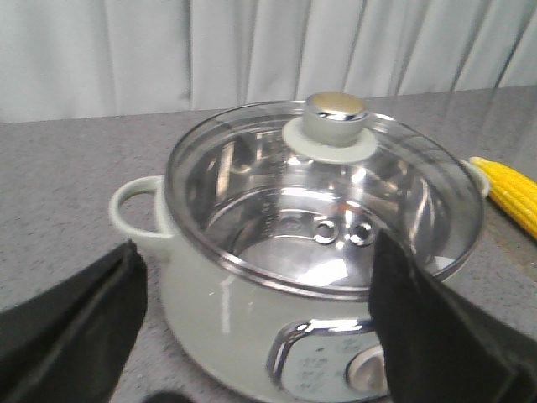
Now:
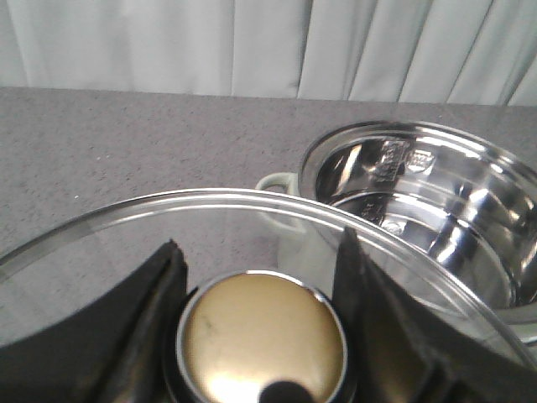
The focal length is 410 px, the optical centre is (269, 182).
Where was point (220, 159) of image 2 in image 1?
[101, 182]
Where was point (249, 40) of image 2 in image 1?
[124, 53]
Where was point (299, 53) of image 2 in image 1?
[183, 62]
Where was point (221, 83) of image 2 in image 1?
[104, 103]
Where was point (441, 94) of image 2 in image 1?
[336, 91]
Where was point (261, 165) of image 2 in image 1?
hidden
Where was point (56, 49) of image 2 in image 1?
out of view
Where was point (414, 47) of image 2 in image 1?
[299, 46]
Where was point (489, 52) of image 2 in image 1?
[372, 44]
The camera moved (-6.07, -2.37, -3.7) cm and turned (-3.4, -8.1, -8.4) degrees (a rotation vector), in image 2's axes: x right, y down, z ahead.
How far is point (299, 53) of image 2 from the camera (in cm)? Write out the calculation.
In image 1: (183, 62)
Lens distortion: small
Corrected for the turn = (183, 62) rotated by (3.4, 8.1, 8.4) degrees = (261, 30)
Disparity in x = 261 - 299 = -38 px
Pixels from centre = 261 - 269 = -8 px
Depth = (focal length * move right - pixels from centre * move ahead) / disparity = (410 * (-6.07) - (-8) * (-3.7)) / (-38) = (-2488.7 - 29.6) / (-38) = -2518.3 / (-38) = 66.3 cm
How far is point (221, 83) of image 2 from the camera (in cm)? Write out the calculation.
In image 1: (104, 103)
Lens distortion: small
Corrected for the turn = (104, 103) rotated by (3.4, 8.1, 8.4) degrees = (181, 63)
Disparity in x = 181 - 221 = -40 px
Pixels from centre = 181 - 269 = -88 px
Depth = (focal length * move right - pixels from centre * move ahead) / disparity = (410 * (-6.07) - (-88) * (-3.7)) / (-40) = (-2488.7 - 325.6) / (-40) = -2814.3 / (-40) = 70.4 cm
